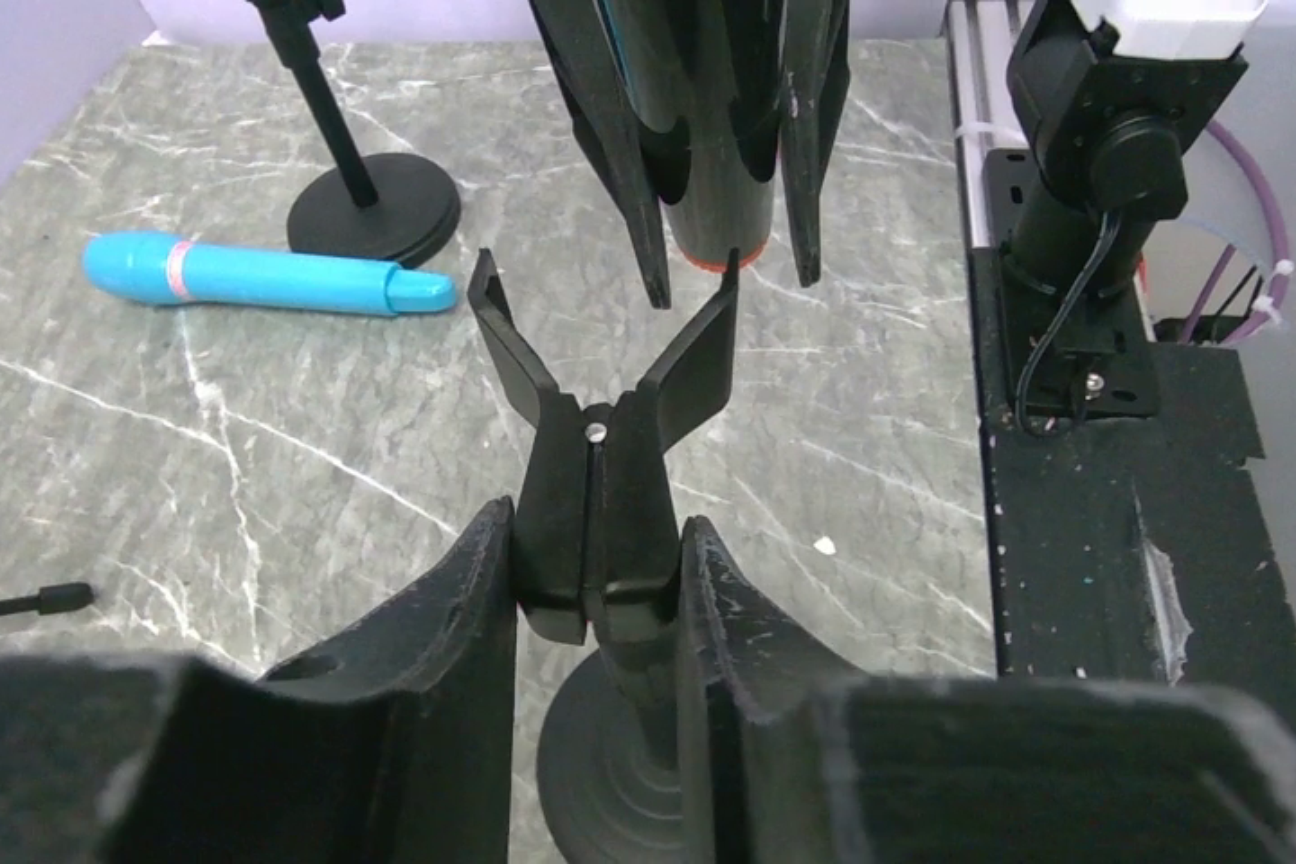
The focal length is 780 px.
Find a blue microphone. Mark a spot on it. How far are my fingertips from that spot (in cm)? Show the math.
Where the fingertips would meet: pixel (608, 528), depth ≈ 14.9 cm
Blue microphone: pixel (157, 269), depth ≈ 46.8 cm
Ahead = object depth - fingertip depth = 46.8 - 14.9 = 31.9 cm
Right of the fingertips ≈ -28.7 cm
Down from the fingertips ≈ -11.9 cm
Straight-line distance = sqrt(ahead^2 + right^2 + down^2) = sqrt(31.9^2 + (-28.7)^2 + (-11.9)^2) = 44.5 cm
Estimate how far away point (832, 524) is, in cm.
36.9
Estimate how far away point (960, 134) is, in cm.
51.2
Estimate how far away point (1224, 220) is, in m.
0.445
